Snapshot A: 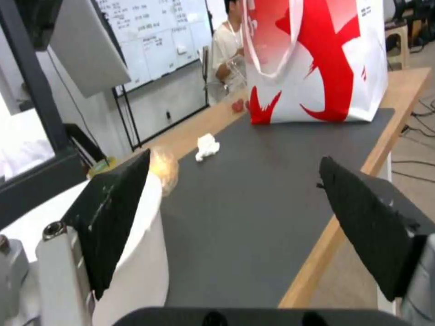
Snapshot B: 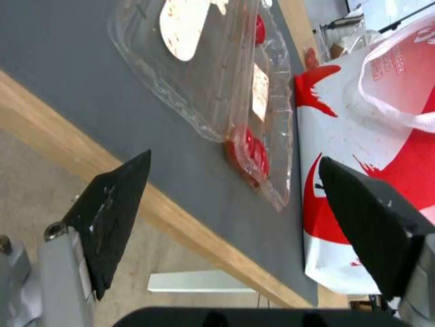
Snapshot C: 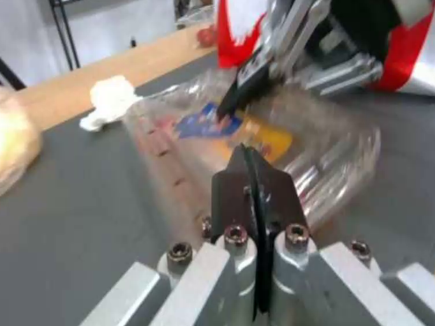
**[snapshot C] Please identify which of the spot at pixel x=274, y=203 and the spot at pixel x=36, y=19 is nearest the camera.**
The spot at pixel x=274, y=203 is the nearer one.

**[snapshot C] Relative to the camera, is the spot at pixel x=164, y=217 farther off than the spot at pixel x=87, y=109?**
no

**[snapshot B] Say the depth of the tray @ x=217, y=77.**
That's 218 mm.

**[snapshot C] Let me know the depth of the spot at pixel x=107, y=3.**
2696 mm or so.

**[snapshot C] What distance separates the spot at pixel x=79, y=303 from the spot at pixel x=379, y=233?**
Approximately 173 mm.

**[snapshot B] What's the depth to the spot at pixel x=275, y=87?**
299 mm from the camera.

